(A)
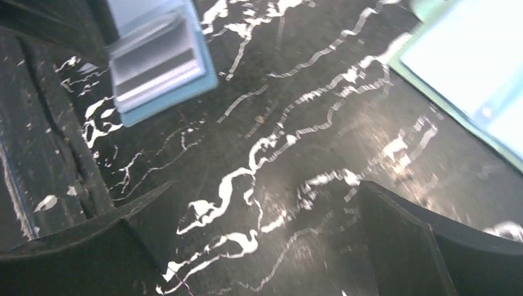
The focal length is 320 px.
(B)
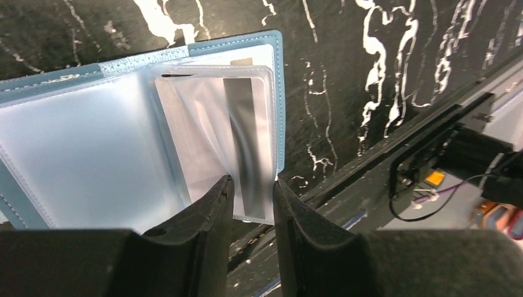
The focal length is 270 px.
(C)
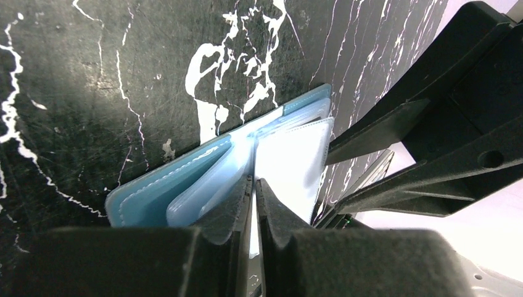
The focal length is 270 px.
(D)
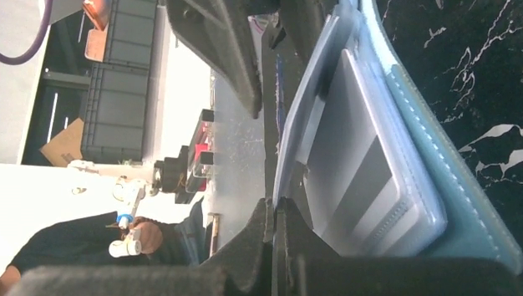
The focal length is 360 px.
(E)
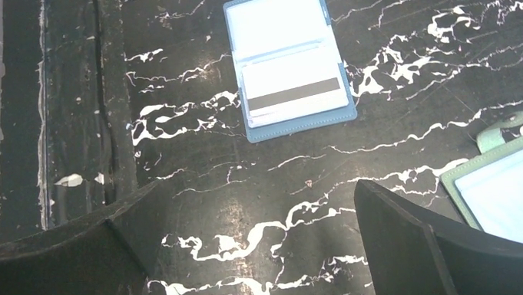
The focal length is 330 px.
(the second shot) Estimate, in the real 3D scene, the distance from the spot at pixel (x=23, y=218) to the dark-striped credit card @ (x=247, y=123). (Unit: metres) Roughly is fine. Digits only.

0.12

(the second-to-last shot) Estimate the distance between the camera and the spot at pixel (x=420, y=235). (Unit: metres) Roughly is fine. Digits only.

0.08

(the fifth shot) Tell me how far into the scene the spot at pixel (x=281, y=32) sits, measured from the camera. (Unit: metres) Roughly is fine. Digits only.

0.33

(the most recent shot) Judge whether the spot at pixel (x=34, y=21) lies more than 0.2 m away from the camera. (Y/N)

Y

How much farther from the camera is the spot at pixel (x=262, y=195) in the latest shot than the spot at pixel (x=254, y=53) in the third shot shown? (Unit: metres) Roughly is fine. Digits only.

0.18

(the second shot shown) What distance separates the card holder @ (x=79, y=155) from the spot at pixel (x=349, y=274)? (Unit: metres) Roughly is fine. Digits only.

0.14

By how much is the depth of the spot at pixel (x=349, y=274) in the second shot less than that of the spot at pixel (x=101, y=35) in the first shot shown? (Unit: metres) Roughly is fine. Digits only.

0.21

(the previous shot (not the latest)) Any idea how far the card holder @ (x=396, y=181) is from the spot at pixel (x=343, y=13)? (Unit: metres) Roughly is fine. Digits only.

0.06

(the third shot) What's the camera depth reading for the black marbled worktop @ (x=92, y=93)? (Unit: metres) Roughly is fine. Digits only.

0.07

